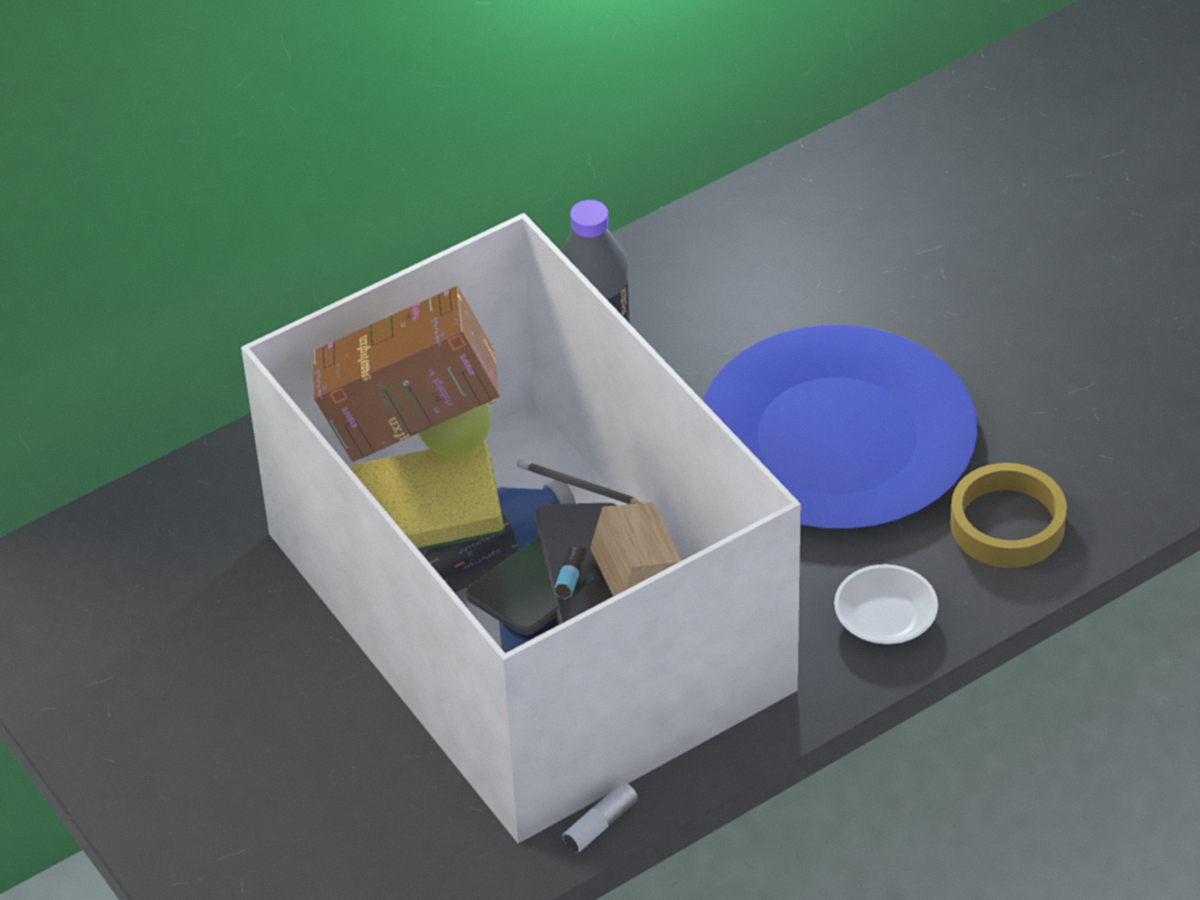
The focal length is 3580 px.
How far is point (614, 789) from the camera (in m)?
2.73
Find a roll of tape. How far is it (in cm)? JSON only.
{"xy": [1007, 548], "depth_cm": 287.2}
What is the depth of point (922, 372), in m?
3.02
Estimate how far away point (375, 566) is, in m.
2.72
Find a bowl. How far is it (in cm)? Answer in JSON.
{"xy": [886, 604], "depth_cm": 286.2}
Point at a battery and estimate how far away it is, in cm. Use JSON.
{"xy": [570, 571], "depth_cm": 274.5}
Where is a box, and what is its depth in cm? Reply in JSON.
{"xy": [404, 374], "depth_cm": 272.3}
